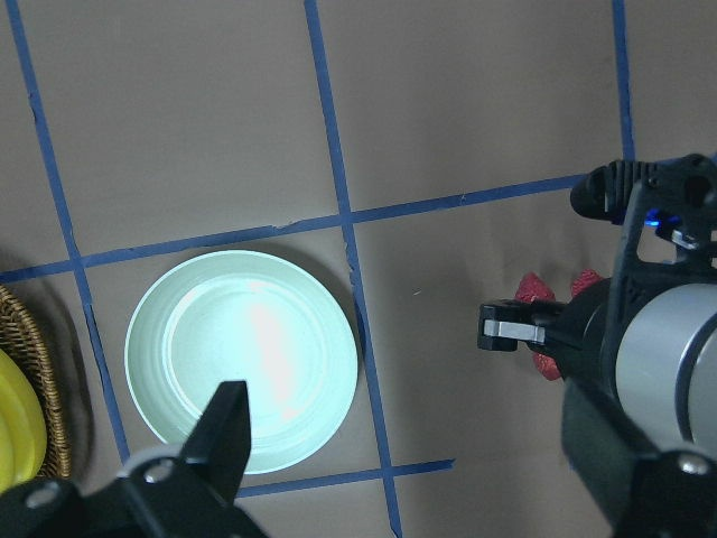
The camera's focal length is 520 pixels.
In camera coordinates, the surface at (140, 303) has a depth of 438 mm.
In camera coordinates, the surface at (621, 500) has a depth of 111 mm.
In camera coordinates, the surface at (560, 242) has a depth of 444 mm.
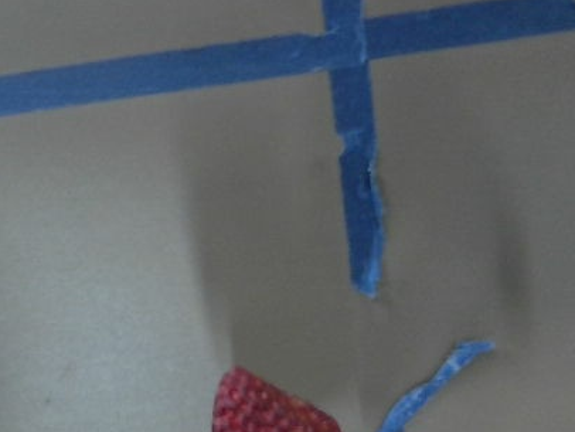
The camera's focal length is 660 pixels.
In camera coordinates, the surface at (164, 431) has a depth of 175 mm.
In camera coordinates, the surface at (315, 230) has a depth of 169 mm.
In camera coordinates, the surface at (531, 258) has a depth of 173 mm.
